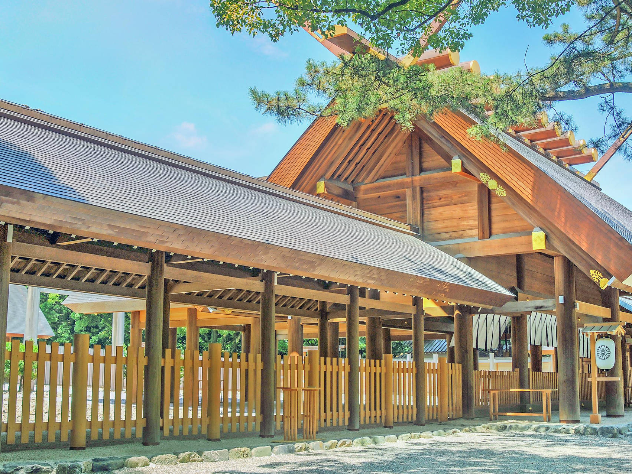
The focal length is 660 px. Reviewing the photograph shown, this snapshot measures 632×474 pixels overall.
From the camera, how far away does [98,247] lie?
854 centimetres

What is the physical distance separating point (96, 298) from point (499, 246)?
9397 mm

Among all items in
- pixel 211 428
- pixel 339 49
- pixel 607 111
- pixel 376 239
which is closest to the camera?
pixel 211 428

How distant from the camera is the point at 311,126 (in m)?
15.6

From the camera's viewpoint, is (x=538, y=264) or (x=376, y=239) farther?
(x=538, y=264)

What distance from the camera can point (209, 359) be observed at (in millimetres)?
8838

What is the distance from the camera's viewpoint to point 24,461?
19.7 feet

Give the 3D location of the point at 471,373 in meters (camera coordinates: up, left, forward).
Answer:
(-2.85, -3.25, 13.73)

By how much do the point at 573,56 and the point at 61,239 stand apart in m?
7.42

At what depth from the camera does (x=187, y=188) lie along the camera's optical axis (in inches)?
376

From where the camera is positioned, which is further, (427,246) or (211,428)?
(427,246)

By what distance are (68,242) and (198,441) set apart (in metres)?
3.06

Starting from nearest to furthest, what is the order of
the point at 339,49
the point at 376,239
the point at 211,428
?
the point at 211,428
the point at 376,239
the point at 339,49

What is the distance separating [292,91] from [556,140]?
716 cm

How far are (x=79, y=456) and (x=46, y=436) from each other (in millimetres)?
2215

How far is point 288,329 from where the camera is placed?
16.3 m

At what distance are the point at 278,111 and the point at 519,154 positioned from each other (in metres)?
4.82

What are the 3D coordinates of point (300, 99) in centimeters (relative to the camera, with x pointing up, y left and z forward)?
(261, 30, 1252)

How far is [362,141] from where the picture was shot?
15.6 meters

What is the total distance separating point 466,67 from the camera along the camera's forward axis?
13.9m

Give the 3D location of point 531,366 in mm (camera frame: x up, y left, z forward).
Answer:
(-4028, -6713, 20516)

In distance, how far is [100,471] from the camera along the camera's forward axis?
627 cm

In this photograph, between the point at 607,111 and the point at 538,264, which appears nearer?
the point at 607,111
